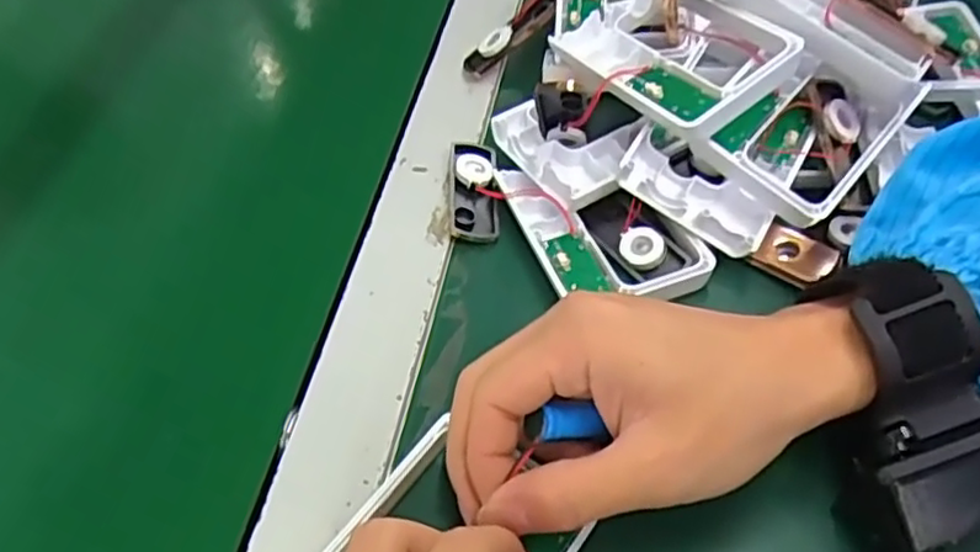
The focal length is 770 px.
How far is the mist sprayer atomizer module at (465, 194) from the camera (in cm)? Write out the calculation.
Opposite edges: (470, 144), (476, 243)
Real span ≈ 4.8 cm
Span in pixels = √((476 − 470)² + (243 − 144)²) = 99 px
Distance from the camera = focal length × real span / span in pixels = 770 × 4.8 / 99 = 37.3 cm
